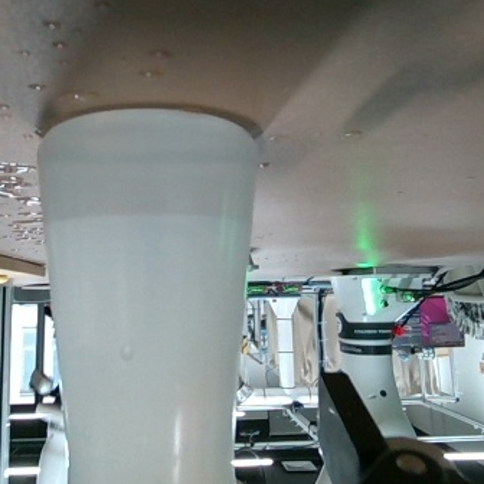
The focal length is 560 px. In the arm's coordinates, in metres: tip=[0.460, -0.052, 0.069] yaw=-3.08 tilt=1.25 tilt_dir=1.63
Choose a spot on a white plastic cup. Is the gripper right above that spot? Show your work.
White plastic cup: at (149, 306)
Going straight down, the gripper lands at: (157, 134)
Offset right in the picture ~ -0.001 m
Offset up in the picture ~ 0.020 m (measured parallel to the ground, though from here the point appears below the landing spot)
Picture right, in the arm's axes = (cos(yaw), sin(yaw)) = (cos(-3.08), sin(-3.08)) = (-0.998, -0.062)
Picture up, in the arm's axes = (-sin(yaw), cos(yaw)) = (0.062, -0.998)
Move = offset right * picture right + offset up * picture up = -0.001 * (-0.998, -0.062) + 0.020 * (0.062, -0.998) = (0.002, -0.020) m
Goal = tip + move = (0.460, -0.052) + (0.002, -0.020) = (0.462, -0.072) m
Length of the move = sqrt(0.002**2 + (-0.020)**2) = 0.02010 m
Lined up (within 0.02 m)? 0.02010 >= 0.02, so no
